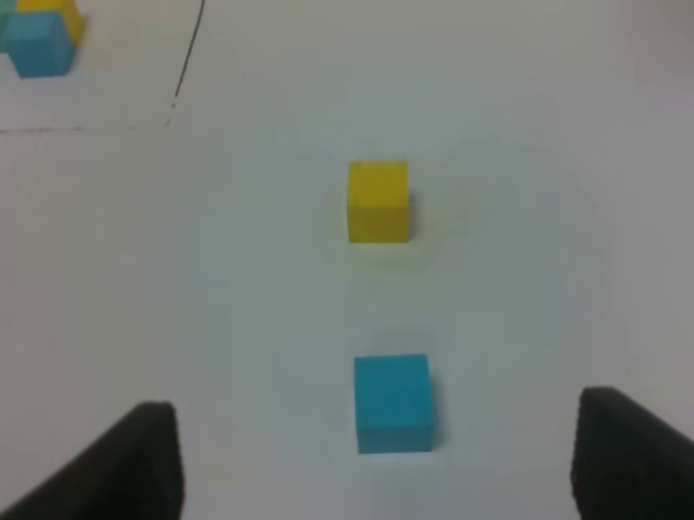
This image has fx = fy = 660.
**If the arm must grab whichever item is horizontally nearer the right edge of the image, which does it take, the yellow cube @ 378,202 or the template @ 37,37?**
the yellow cube

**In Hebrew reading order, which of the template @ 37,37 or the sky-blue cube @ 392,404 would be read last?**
the template

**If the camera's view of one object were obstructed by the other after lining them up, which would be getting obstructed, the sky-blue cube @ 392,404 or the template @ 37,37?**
the template

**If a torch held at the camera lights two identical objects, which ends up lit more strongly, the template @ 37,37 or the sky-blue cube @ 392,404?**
the sky-blue cube

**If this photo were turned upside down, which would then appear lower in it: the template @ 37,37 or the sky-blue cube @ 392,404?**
the template

